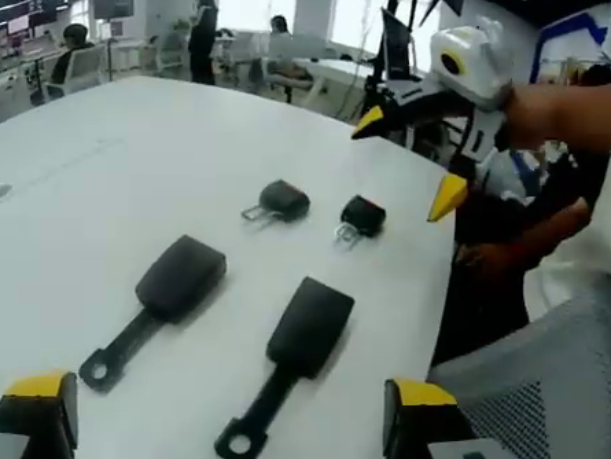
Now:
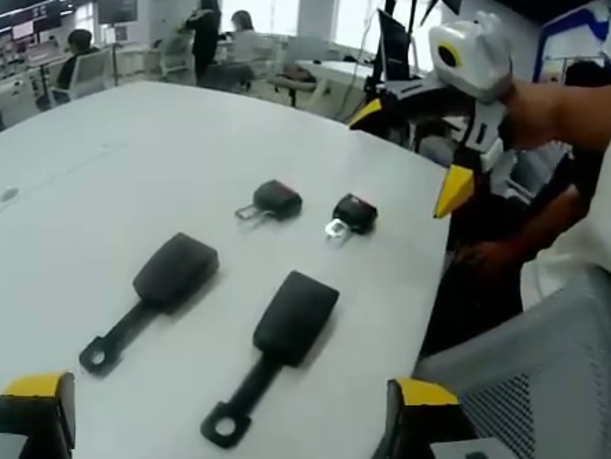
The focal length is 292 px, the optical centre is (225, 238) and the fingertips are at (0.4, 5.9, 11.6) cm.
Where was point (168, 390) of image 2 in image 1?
[177, 406]
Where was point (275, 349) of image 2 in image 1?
[290, 361]
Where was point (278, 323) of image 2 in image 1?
[292, 333]
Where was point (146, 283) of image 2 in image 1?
[149, 290]
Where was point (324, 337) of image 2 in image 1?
[340, 347]
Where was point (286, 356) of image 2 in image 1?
[302, 368]
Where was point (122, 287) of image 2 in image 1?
[124, 291]
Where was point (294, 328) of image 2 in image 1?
[310, 338]
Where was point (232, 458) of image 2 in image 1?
out of view
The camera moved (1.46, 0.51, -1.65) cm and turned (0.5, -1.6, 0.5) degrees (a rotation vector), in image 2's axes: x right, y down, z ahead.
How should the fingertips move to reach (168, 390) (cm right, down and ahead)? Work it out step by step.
In image 1: (177, 406)
Lens distortion: large, but it mostly cancels out here
With the camera's turn undone = (177, 406) rotated by (-0.5, 1.6, -0.5) degrees = (187, 409)
Parallax in x = 187 - 168 = 19 px
Pixels from centre = 187 - 225 = -38 px
Depth = (focal length * move right - pixels from centre * move ahead) / parallax = (292 * 1.46 - (-38) * (-1.65)) / 19 = (426.32 - 62.7) / 19 = 363.62 / 19 = 19.1 cm
Right of the camera ≈ -4.2 cm
Down from the camera ≈ 11.2 cm
From the fingertips = (right, down, depth) - fingertips = (-4.2, 11.2, 19.1) - (0.4, 5.9, 11.6) = (-4.6, 5.3, 7.5) cm
Would closing now pinch that exact spot? no
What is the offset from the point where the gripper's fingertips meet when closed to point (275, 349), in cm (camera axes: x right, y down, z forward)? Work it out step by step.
In image 1: (290, 361)
Lens distortion: too large to triangulate
Depth by eye ≈ 20.8 cm
Right of the camera ≈ 3.8 cm
Down from the camera ≈ 8.4 cm
From the fingertips = (right, down, depth) - fingertips = (3.8, 8.4, 20.8) - (0.4, 5.9, 11.6) = (3.4, 2.5, 9.2) cm
Would closing now pinch that exact spot? no
